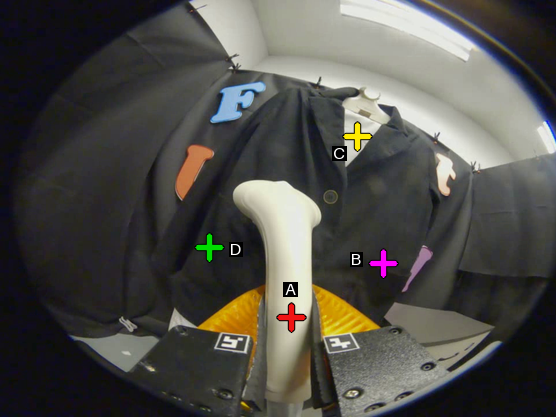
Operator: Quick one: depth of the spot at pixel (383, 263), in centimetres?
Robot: 24.3cm
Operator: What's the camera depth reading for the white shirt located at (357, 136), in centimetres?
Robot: 30.2cm
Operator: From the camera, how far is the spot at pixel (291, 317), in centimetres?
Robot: 9.0cm
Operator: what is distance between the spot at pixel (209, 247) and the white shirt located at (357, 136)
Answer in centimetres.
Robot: 32.6cm
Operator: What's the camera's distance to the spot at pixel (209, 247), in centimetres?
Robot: 24.7cm
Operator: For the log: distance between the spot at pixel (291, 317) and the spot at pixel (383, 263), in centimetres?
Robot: 21.7cm
